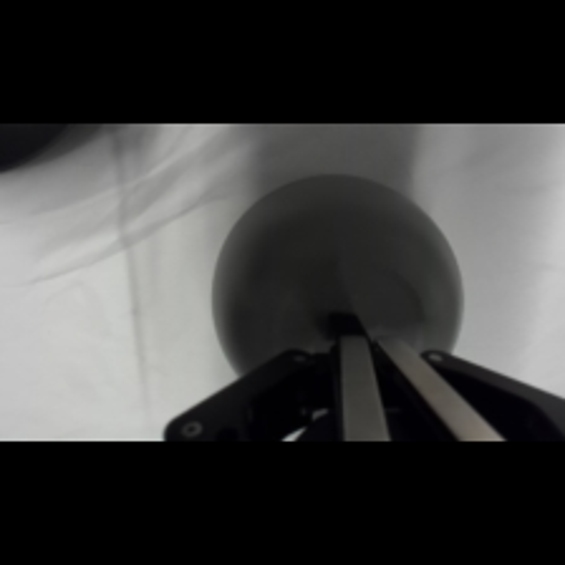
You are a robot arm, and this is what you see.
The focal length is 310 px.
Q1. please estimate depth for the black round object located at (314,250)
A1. About 15.7 centimeters

